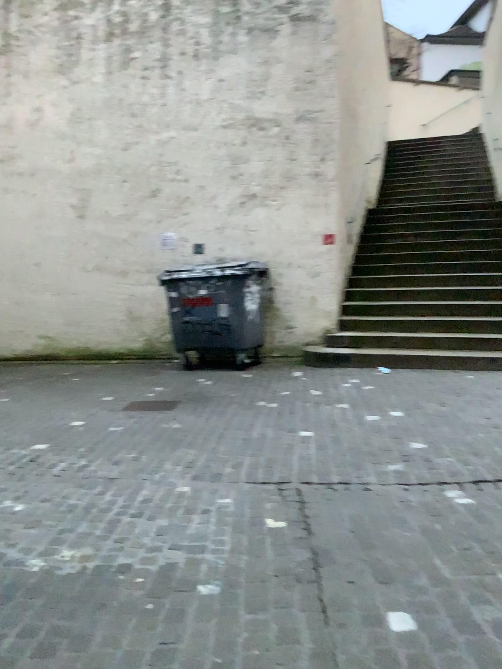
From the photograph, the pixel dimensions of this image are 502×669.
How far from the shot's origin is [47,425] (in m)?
4.97

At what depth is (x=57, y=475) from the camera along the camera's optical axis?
149 inches

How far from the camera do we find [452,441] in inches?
162

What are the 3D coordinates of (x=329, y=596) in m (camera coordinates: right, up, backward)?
(0.31, -1.06, -2.20)

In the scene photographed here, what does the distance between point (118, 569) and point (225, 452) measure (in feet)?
5.62

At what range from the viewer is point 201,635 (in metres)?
1.98

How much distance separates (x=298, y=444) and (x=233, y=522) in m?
1.37

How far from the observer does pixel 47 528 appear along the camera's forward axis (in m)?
2.96

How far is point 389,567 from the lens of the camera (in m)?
2.42

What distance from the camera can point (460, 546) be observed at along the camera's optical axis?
8.59 ft

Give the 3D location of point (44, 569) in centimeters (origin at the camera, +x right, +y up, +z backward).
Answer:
(-92, -109, -251)

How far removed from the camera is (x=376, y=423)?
4570mm

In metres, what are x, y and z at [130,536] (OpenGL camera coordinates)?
(-0.61, -1.06, -2.84)

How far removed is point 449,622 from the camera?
2.01 meters

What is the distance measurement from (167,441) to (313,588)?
236 cm

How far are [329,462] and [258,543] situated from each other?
1248 millimetres
